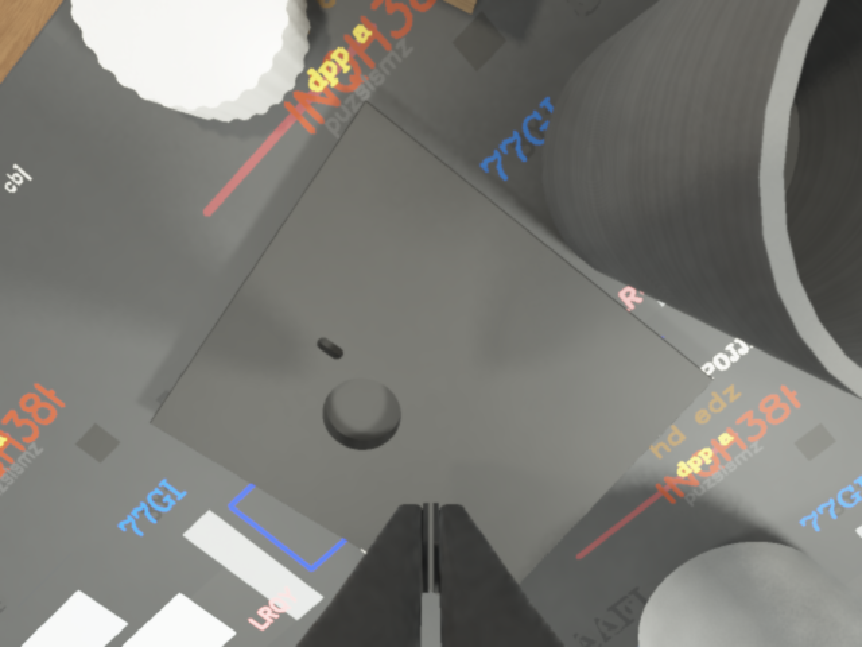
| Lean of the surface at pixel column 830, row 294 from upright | 0 degrees |
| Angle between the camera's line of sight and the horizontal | 74 degrees |
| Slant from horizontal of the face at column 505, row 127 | 0 degrees |
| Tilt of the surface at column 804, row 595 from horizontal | 86 degrees |
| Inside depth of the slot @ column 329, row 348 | 5 millimeters |
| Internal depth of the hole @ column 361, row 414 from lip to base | 7 millimeters |
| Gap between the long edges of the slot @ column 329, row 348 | 5 millimeters |
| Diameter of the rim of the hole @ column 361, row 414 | 28 millimeters |
